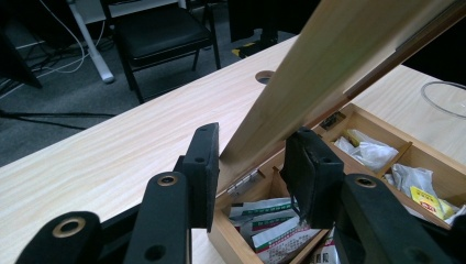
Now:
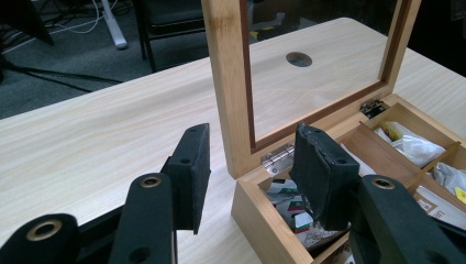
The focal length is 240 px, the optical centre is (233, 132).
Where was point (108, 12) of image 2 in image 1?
[93, 49]
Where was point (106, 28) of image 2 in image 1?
[92, 64]
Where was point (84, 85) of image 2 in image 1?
[75, 122]
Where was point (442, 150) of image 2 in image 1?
[395, 152]
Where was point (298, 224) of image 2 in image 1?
[257, 245]
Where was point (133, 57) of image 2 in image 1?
[121, 89]
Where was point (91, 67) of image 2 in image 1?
[81, 104]
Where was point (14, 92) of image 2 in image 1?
[7, 139]
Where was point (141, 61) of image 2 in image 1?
[128, 92]
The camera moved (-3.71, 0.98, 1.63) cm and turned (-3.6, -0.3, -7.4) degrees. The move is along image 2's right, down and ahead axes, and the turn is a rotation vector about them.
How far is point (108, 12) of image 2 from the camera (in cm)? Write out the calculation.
Match in image 1: (93, 49)
Lens distortion: small
Without the rotation = (93, 49) rotated by (3.6, 0.3, 7.4) degrees = (104, 14)
Parallax in x = 104 - 108 = -4 px, too small to triangulate
Depth by eye: about 158.3 cm
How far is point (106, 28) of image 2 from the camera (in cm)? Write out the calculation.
Match in image 1: (92, 64)
Lens distortion: small
Without the rotation = (92, 64) rotated by (3.6, 0.3, 7.4) degrees = (102, 30)
Parallax in x = 102 - 106 = -4 px, too small to triangulate
Depth by eye: about 162.5 cm
